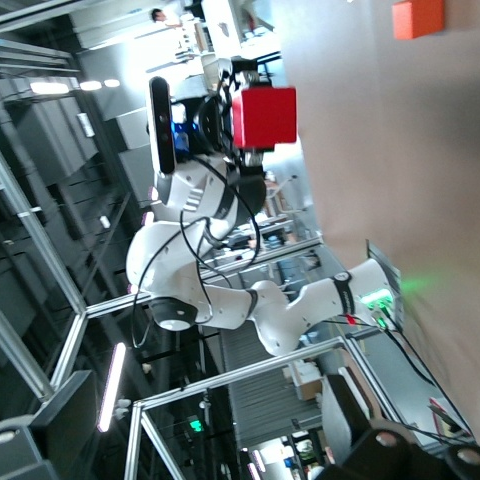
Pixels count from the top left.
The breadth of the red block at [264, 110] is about 2.3 inches.
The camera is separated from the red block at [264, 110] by 13.7 inches.
